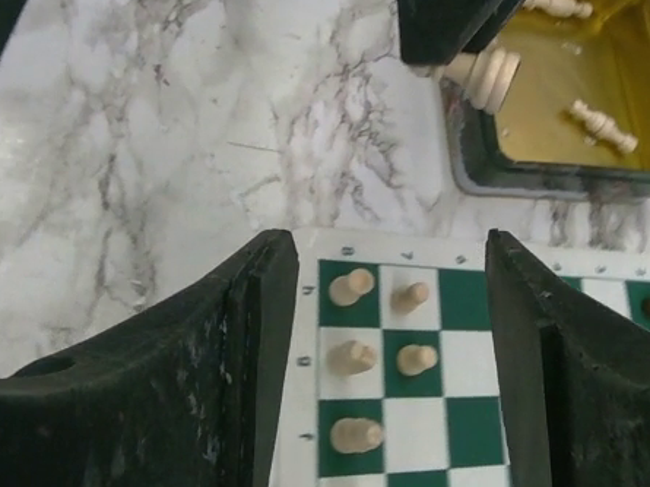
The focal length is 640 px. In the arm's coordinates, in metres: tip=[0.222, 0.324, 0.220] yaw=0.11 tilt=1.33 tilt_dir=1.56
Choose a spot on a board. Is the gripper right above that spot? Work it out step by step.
Board: at (463, 291)
Going straight down, the gripper lands at: (221, 356)
Error right in the image ≈ 0.138 m
Error up in the image ≈ 0.046 m
Image right, in the arm's axes = (cos(yaw), sin(yaw)) = (cos(0.11), sin(0.11)) = (0.994, 0.110)
Image up, in the arm's axes = (-sin(yaw), cos(yaw)) = (-0.110, 0.994)
Move = error right × image right + error up × image up = 0.138 × (0.994, 0.110) + 0.046 × (-0.110, 0.994) = (0.132, 0.061) m
New position = tip + move = (0.222, 0.324) + (0.132, 0.061) = (0.354, 0.385) m
Distance to move = √(0.132² + 0.061²) = 0.145 m
Lined up (within 0.02 m)? 0.145 ≥ 0.02, so no
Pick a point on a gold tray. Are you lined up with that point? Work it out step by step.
Gold tray: at (570, 101)
Going straight down, the gripper lands at: (221, 356)
Error right in the image ≈ 0.234 m
Error up in the image ≈ 0.200 m
Image right, in the arm's axes = (cos(yaw), sin(yaw)) = (cos(0.11), sin(0.11)) = (0.994, 0.110)
Image up, in the arm's axes = (-sin(yaw), cos(yaw)) = (-0.110, 0.994)
Move = error right × image right + error up × image up = 0.234 × (0.994, 0.110) + 0.200 × (-0.110, 0.994) = (0.211, 0.225) m
New position = tip + move = (0.222, 0.324) + (0.211, 0.225) = (0.433, 0.549) m
Distance to move = √(0.211² + 0.225²) = 0.308 m
Lined up (within 0.02 m)? 0.308 ≥ 0.02, so no
